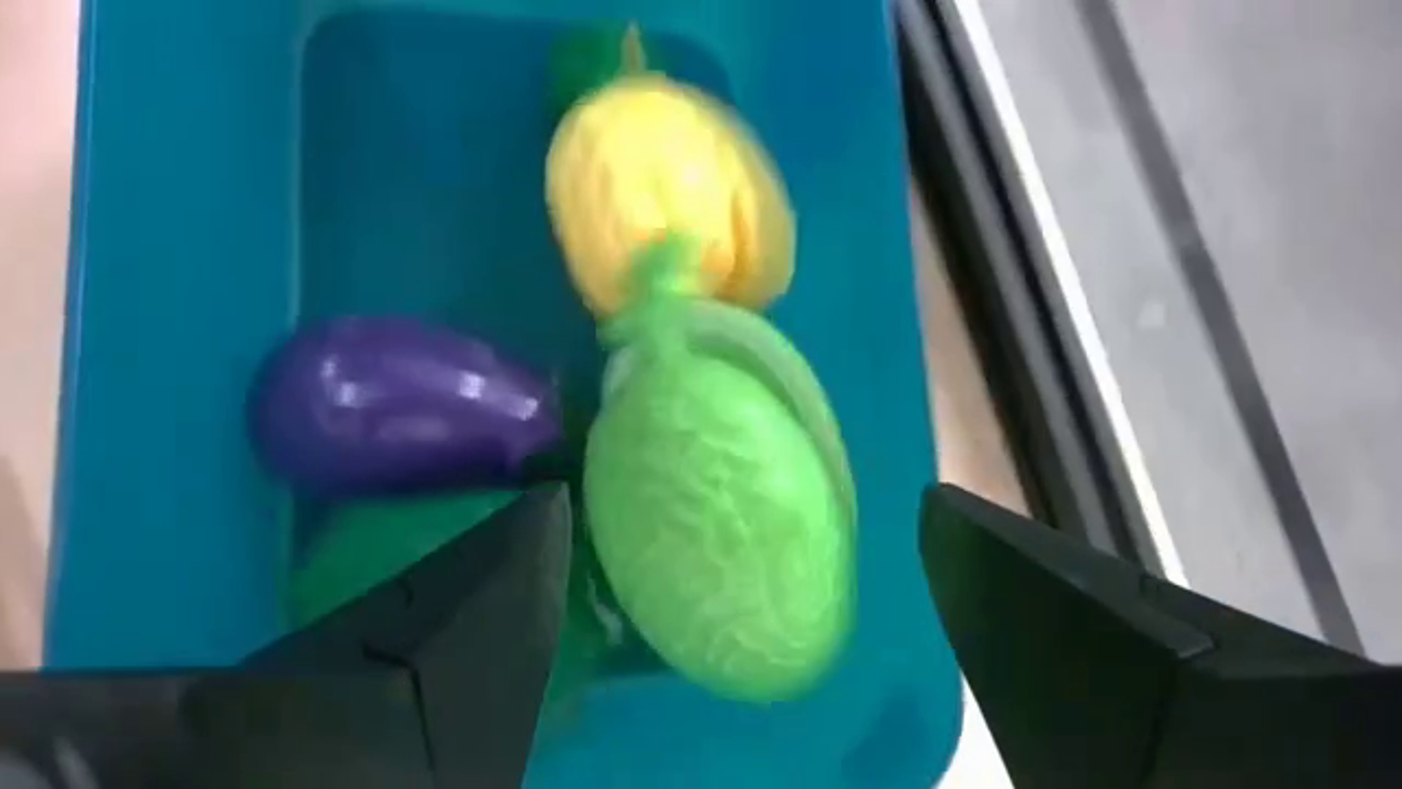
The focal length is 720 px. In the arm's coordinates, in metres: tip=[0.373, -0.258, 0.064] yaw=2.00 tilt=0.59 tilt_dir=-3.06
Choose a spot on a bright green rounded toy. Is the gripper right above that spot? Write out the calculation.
Bright green rounded toy: pixel (717, 478)
Going straight down, the gripper lands at: (764, 513)
Gap right in the image ≈ -0.009 m
Gap up in the image ≈ 0.005 m
Image right, in the arm's axes = (cos(yaw), sin(yaw)) = (cos(2.00), sin(2.00)) = (-0.416, 0.909)
Image up, in the arm's axes = (-sin(yaw), cos(yaw)) = (-0.909, -0.416)
Move = gap right × image right + gap up × image up = -0.009 × (-0.416, 0.909) + 0.005 × (-0.909, -0.416) = (-0.001, -0.010) m
Target = tip + move = (0.373, -0.258) + (-0.001, -0.010) = (0.372, -0.268) m
Length of the move = √((-0.001)² + (-0.010)²) = 0.010 m
Lined up (within 0.02 m)? 0.010 < 0.02, so yes
